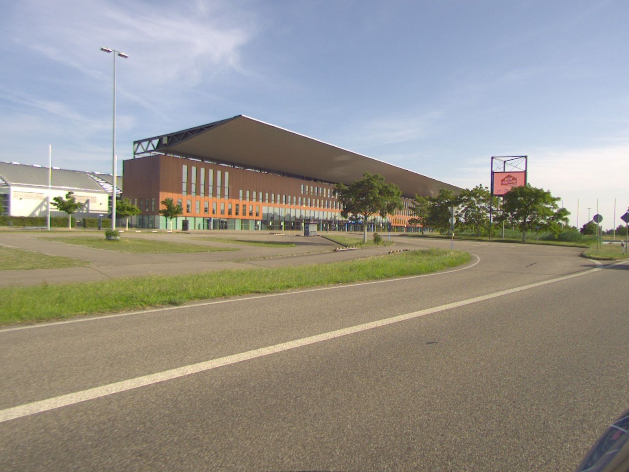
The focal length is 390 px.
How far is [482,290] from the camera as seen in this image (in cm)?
1058

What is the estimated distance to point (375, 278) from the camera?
1338cm

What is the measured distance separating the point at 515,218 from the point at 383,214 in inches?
1159

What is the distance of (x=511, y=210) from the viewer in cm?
6715

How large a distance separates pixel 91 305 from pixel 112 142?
3823 centimetres

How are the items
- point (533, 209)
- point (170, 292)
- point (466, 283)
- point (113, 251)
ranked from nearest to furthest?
point (170, 292)
point (466, 283)
point (113, 251)
point (533, 209)

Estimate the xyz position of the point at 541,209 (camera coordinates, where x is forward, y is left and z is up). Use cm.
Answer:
(5976, -3445, 383)

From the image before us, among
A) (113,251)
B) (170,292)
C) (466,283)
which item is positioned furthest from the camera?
(113,251)

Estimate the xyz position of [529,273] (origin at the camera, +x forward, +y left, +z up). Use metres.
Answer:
(15.44, -8.45, -1.41)

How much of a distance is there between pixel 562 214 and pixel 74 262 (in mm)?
67312

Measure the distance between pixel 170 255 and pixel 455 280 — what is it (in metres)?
22.0

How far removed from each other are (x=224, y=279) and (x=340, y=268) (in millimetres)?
5513

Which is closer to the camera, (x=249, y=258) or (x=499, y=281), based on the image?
(x=499, y=281)

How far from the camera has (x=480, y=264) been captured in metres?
20.2

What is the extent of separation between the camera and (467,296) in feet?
31.1

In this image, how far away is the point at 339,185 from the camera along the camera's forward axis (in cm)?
4956

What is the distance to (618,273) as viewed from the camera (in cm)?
1543

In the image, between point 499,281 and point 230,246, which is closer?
point 499,281

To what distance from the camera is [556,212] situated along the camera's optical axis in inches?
2471

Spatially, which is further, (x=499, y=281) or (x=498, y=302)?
(x=499, y=281)

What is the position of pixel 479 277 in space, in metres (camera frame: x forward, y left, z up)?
(13.68, -5.73, -1.40)

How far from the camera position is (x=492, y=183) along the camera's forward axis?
240 ft

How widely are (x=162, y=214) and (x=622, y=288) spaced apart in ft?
251
